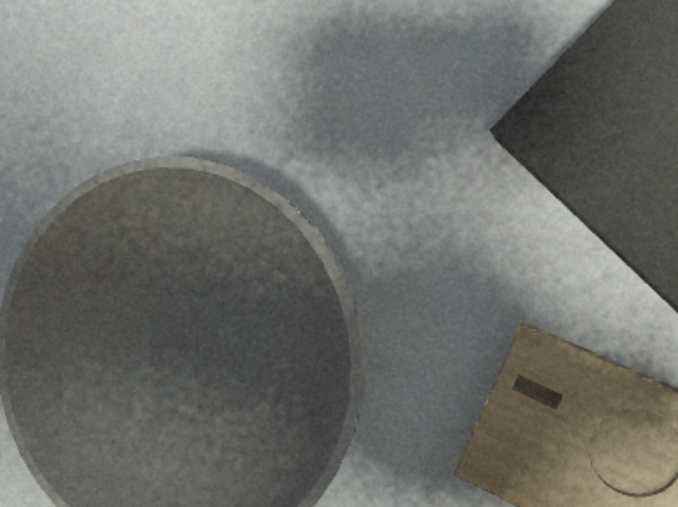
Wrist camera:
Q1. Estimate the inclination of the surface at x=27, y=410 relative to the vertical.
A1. 9°

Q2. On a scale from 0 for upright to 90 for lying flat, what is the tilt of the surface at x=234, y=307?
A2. 90°

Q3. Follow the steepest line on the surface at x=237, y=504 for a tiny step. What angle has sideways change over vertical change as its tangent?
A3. 29°

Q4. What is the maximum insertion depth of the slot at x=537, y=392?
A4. 0.7 centimeters

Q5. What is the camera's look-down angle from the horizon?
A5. 73°

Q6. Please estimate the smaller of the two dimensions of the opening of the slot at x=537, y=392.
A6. 0.5 centimeters

